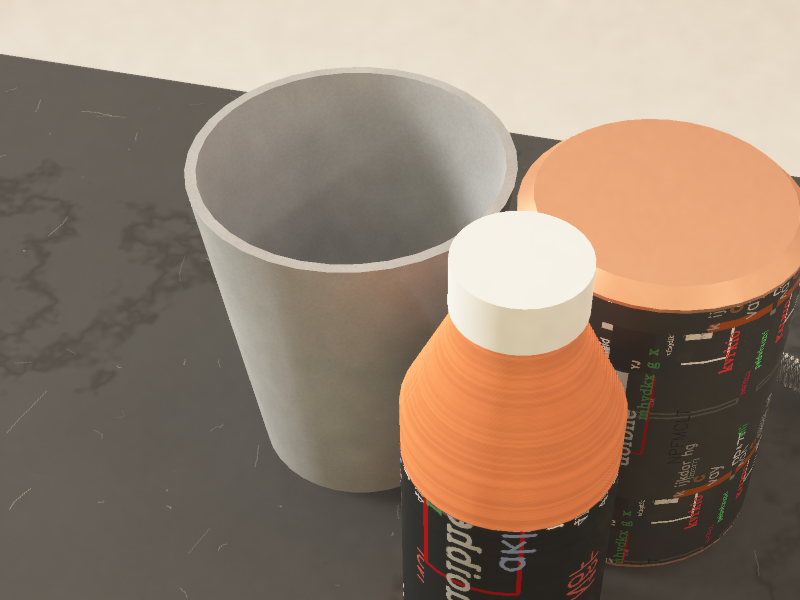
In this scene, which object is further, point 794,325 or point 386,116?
point 794,325

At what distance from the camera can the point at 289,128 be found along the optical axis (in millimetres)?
393

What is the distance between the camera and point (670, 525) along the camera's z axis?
368 mm

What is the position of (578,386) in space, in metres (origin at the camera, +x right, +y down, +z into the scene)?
(0.037, 0.018, 0.279)

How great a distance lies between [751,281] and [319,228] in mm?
151

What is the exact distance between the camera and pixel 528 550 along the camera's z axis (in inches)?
11.68

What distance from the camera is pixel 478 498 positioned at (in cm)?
28.6

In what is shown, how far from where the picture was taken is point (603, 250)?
1.050ft

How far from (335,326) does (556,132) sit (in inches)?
56.82

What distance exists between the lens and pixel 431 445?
0.943ft

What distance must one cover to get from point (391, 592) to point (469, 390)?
0.401 feet

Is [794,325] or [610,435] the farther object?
[794,325]

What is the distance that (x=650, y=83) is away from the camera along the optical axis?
1.828m

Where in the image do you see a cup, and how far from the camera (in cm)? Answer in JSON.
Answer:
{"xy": [341, 204], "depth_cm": 41.4}

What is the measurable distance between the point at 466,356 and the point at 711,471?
4.37 inches

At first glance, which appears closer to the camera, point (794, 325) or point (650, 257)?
point (650, 257)

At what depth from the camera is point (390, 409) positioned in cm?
37.4

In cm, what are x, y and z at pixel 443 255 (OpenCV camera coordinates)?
(1.1, -1.1, 33.2)
